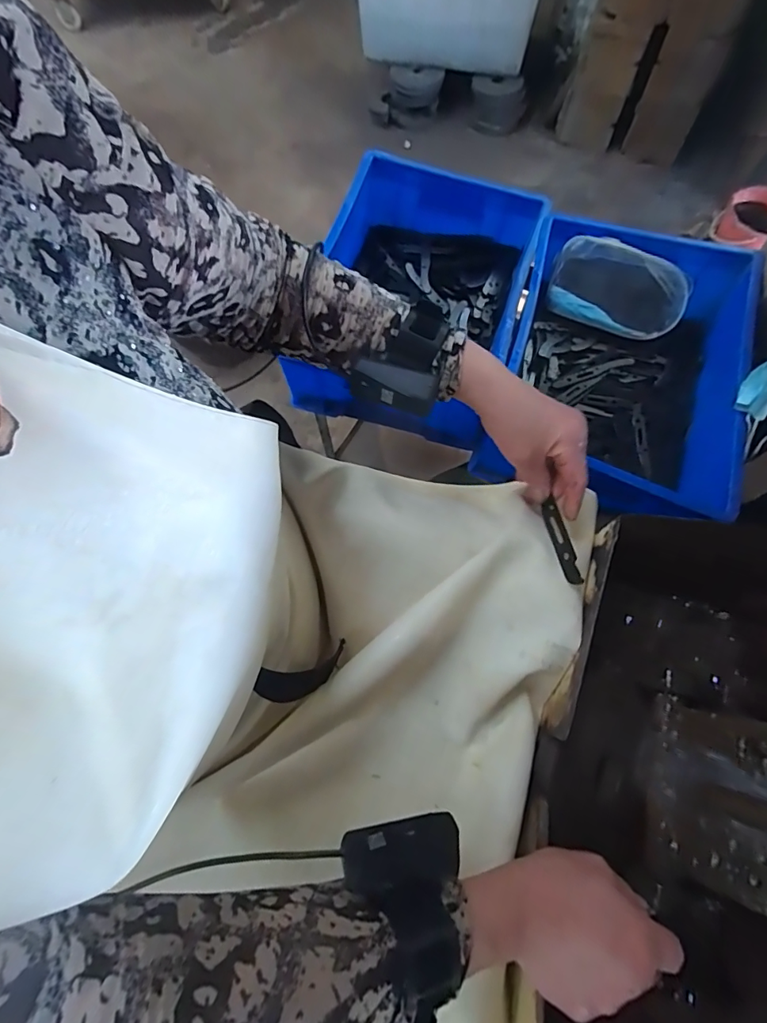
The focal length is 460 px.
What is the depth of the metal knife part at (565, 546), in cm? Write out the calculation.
Edge pixels: (545, 499), (578, 585)
Physical size ≈ 8.3 cm
Apparent size = √((578 − 545)² + (585 − 499)²) = 92 px
Distance from the camera = focal length × physical size ÷ apparent size = 460 × 8.3 ÷ 92 = 41.5 cm
